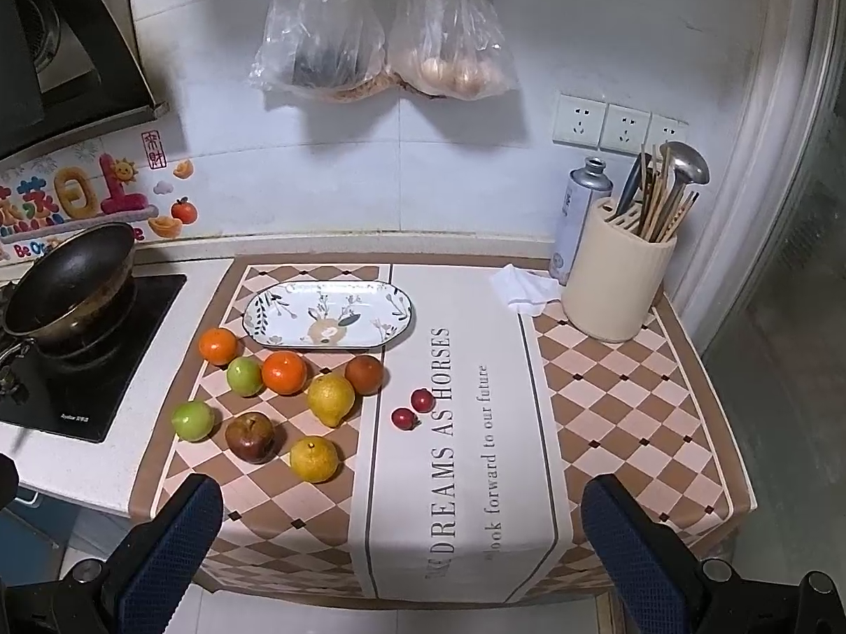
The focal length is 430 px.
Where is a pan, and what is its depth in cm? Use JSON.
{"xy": [72, 287], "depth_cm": 69.0}
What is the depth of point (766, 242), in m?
0.554
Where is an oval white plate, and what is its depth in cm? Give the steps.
Location: (348, 312)
Endpoints: (244, 315), (411, 315)
Size in the image = 411 - 244 = 167 px
True size ~ 28.0 cm
Depth = focal length * true size / size in the image = 430 * 28.0 / 167 = 72.1 cm
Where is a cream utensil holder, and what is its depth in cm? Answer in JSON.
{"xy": [616, 278], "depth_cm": 59.2}
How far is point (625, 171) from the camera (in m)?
0.674
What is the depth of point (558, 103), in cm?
59.7
